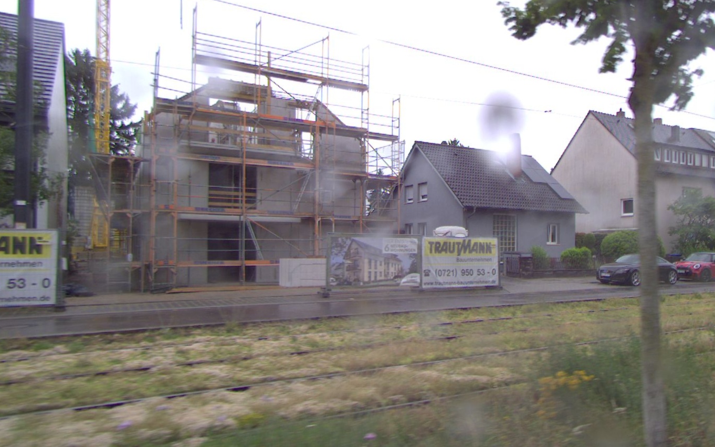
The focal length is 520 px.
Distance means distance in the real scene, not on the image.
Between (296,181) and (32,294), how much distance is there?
13.3 metres

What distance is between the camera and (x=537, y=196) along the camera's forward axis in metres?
31.3

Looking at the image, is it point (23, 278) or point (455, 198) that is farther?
point (455, 198)

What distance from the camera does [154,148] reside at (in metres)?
19.9

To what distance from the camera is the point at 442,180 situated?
3085 centimetres

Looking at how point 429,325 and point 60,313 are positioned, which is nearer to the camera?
point 429,325

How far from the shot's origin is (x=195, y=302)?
14.2 metres

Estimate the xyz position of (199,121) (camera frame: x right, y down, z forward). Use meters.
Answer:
(-6.85, -4.28, 23.58)

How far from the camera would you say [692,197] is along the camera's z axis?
33349mm

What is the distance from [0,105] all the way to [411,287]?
51.7 ft

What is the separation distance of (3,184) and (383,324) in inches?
531

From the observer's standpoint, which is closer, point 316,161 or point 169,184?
point 169,184

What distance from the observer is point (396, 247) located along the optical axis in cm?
1767

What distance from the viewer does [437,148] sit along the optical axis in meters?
32.6

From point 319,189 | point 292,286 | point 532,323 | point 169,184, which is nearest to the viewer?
point 532,323

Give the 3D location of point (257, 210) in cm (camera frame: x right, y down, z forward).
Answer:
(-411, -49, 2208)

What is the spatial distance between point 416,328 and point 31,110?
15468mm

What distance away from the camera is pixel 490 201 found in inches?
1138

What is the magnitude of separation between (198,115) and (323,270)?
8.21 meters

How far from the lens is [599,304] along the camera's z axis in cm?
1300

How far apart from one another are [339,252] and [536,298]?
656cm

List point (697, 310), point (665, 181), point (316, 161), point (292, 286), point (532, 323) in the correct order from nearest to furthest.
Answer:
point (532, 323), point (697, 310), point (292, 286), point (316, 161), point (665, 181)

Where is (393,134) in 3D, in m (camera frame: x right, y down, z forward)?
(1.86, -4.33, 26.32)
